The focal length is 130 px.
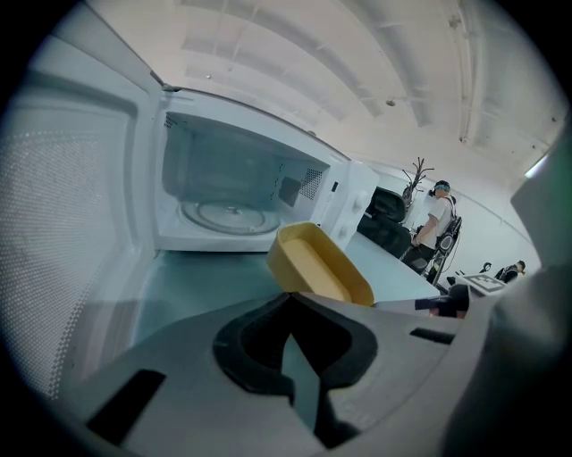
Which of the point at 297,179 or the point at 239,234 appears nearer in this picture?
the point at 239,234

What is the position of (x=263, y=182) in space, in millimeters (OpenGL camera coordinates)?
(-85, 157, -454)

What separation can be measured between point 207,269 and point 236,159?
33.5cm

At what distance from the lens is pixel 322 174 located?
272 millimetres

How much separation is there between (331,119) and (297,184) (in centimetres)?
576.1

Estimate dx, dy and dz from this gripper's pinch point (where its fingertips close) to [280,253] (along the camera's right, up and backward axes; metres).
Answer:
(-0.017, 0.023, -0.048)

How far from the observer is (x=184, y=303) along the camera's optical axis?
0.140 m

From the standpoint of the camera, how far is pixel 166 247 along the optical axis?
0.593 ft

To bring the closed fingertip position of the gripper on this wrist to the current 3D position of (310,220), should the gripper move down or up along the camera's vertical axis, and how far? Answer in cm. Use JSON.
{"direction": "up", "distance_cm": 7.0}

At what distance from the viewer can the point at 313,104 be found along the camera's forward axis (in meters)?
3.674

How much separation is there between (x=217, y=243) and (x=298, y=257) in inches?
5.67

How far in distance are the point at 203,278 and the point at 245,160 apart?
0.361 m

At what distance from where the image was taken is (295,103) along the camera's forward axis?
3650 millimetres

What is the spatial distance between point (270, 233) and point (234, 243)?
86 mm

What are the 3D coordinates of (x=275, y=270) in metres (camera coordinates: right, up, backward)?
(-0.015, -0.053, -0.161)

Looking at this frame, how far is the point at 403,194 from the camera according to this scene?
1.405m

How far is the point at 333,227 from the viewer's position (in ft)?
0.969

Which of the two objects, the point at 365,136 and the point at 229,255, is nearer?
the point at 229,255

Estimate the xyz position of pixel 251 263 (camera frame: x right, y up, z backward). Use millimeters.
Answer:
(-71, -72, -258)

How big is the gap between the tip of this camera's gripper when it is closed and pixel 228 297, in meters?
0.125

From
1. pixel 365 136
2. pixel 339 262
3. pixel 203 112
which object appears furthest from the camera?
pixel 365 136

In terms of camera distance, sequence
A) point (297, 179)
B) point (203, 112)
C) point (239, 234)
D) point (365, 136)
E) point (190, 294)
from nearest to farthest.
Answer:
point (203, 112) → point (190, 294) → point (239, 234) → point (297, 179) → point (365, 136)

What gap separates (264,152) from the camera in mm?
407

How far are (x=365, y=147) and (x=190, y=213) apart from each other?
507.3 centimetres

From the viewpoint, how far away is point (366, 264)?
425 mm

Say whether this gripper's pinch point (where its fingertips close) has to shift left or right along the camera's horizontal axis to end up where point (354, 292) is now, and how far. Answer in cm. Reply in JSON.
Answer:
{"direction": "right", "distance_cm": 9.7}

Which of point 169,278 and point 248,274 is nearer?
point 169,278
